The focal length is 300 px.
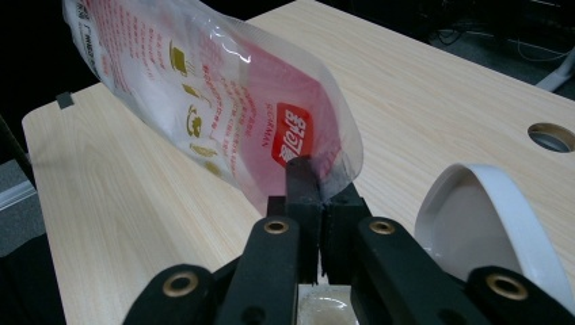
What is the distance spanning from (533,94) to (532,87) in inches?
0.61

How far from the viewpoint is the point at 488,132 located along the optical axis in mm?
355

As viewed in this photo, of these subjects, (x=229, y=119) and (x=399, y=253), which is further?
(x=229, y=119)

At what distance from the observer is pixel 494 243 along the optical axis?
10.2cm

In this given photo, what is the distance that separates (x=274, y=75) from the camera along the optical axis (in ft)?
0.354

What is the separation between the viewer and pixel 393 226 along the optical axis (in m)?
0.072

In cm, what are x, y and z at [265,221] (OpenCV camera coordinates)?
(-0.5, 1.5, 7.4)

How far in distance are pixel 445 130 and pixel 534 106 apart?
12.8 centimetres

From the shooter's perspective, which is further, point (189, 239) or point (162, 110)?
point (189, 239)

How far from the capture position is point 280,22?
0.595 m

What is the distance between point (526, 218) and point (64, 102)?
0.599 meters

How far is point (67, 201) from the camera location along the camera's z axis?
0.346m

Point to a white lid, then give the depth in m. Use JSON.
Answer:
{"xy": [490, 224], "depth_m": 0.105}

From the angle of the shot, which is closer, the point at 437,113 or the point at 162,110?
the point at 162,110

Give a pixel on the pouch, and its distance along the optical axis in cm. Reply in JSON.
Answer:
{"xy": [224, 110], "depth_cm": 13.2}

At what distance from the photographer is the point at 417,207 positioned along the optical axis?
0.980 feet

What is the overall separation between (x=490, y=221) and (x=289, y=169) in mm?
75

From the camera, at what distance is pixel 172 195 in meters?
0.336

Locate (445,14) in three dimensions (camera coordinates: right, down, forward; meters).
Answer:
(0.869, -0.814, 1.605)
